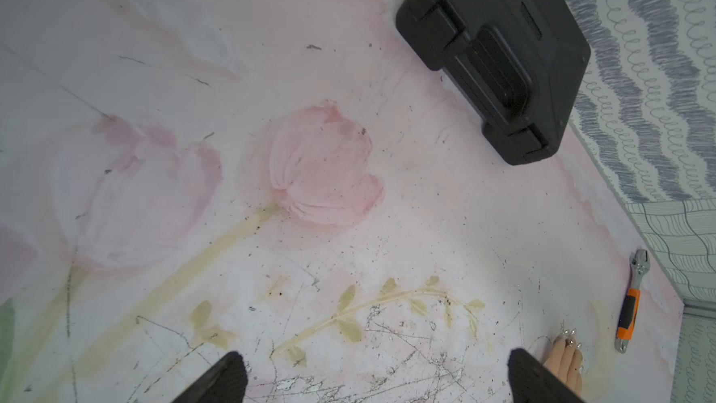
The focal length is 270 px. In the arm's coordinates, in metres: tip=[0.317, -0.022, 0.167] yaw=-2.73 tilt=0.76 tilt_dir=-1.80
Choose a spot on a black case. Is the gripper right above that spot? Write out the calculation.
Black case: at (493, 29)
Spot straight below the gripper: (287, 297)
Error right in the picture ≈ 0.182 m
Error up in the picture ≈ 0.246 m
Picture right, in the arm's axes = (cos(yaw), sin(yaw)) = (cos(-2.73), sin(-2.73)) = (-0.916, -0.400)
Picture up, in the arm's axes = (-sin(yaw), cos(yaw)) = (0.400, -0.916)
Move = error right · picture right + error up · picture up = 0.182 · (-0.916, -0.400) + 0.246 · (0.400, -0.916) = (-0.068, -0.298) m
New position = tip + move = (0.317, -0.022) + (-0.068, -0.298) = (0.249, -0.320) m
Distance to move = √((-0.068)² + (-0.298)²) = 0.306 m
Lined up (within 0.02 m)? 0.306 ≥ 0.02, so no
